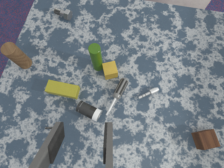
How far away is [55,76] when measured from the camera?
39.8 centimetres

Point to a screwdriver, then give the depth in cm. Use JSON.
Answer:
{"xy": [118, 92], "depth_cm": 36.5}

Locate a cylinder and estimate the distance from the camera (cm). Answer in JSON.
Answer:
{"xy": [96, 56], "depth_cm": 32.9}

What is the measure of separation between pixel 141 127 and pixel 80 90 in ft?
0.52

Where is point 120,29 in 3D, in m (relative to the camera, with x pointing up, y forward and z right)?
(0.144, 0.437, 0.023)

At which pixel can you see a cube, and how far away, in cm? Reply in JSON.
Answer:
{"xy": [110, 70], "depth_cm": 36.9}

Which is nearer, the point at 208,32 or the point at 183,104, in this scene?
the point at 183,104

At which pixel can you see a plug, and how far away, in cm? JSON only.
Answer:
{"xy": [150, 92], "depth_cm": 37.4}

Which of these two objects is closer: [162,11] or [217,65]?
[217,65]

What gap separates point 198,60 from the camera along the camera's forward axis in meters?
0.41

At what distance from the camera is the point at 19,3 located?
1485mm

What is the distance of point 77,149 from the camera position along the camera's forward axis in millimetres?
347

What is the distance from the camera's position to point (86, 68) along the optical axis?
0.40 meters

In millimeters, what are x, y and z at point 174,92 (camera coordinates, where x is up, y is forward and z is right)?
(-20, 382, 144)

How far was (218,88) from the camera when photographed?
384 millimetres

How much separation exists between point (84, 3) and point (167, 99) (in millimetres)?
342

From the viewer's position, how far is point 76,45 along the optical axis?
424 mm

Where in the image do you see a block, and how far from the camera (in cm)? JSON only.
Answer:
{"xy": [62, 89], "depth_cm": 36.6}

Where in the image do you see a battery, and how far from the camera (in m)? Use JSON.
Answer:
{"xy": [88, 110], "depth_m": 0.346}

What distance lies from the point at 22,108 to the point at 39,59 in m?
0.12

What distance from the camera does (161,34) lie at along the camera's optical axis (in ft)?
1.41

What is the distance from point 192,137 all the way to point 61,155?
27.7 cm

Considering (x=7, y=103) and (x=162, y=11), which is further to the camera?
(x=162, y=11)
